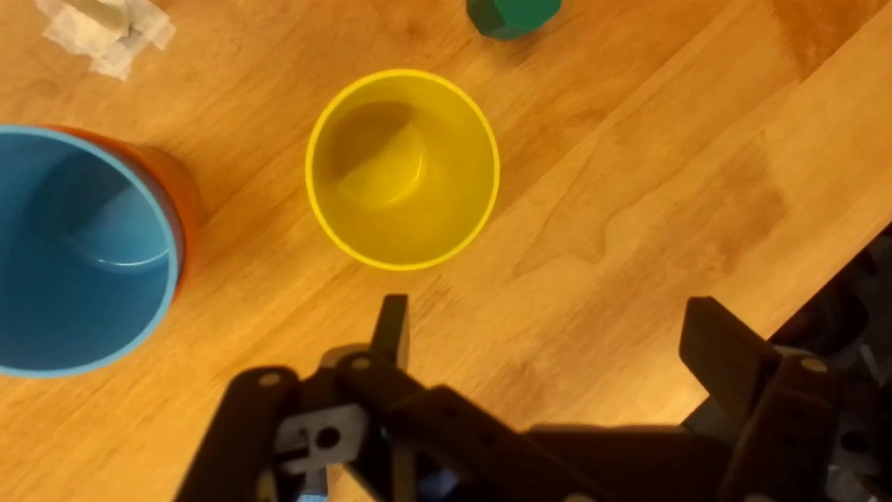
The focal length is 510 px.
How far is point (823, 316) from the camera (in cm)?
88.5
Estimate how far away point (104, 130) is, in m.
0.244
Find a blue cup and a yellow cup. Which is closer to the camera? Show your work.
Blue cup: at (91, 232), depth ≈ 23.4 cm
Yellow cup: at (401, 152), depth ≈ 28.1 cm
Comparison: 23.4 < 28.1
Closer to the camera: blue cup
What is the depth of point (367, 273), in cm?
29.6
